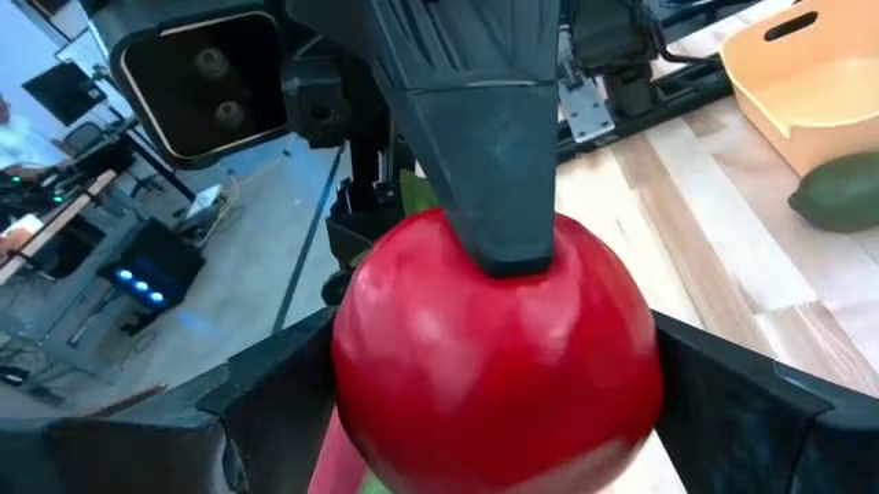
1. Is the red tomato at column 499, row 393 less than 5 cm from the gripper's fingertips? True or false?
True.
